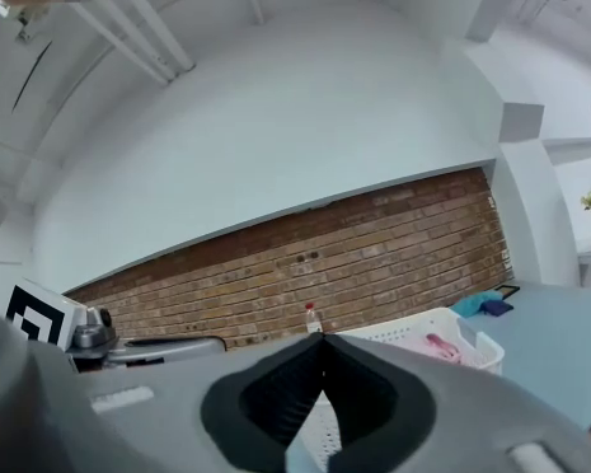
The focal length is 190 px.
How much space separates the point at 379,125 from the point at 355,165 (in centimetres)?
26.1

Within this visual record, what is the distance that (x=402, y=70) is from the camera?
2.630 ft

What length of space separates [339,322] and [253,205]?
2.277 ft

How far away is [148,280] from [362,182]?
4.816 feet

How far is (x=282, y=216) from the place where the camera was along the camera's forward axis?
3.248 ft

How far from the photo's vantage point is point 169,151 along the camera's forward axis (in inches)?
42.26

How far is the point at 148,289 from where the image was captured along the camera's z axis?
1.157m

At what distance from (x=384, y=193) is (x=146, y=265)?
1.565 m

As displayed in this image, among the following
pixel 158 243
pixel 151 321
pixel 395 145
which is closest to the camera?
pixel 395 145

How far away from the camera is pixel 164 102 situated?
1179mm

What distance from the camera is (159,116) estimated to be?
1.165 m

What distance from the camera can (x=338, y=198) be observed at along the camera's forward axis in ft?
2.823

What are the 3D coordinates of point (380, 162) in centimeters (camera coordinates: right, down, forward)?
(37.6, -33.8, 77.8)

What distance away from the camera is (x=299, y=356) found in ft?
0.260

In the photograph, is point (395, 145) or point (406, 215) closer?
point (395, 145)

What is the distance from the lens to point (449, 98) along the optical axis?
2.382 feet

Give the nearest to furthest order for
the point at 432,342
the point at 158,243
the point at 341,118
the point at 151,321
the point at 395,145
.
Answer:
the point at 432,342, the point at 395,145, the point at 341,118, the point at 158,243, the point at 151,321

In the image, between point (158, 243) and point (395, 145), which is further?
point (158, 243)

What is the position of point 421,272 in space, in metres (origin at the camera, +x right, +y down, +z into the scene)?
(0.607, 0.177, 0.804)

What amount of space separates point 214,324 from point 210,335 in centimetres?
7.4

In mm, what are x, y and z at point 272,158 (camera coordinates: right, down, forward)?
(-115, -376, 894)

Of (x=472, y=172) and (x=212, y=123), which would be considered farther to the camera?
(x=212, y=123)

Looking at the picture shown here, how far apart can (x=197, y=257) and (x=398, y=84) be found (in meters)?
1.500
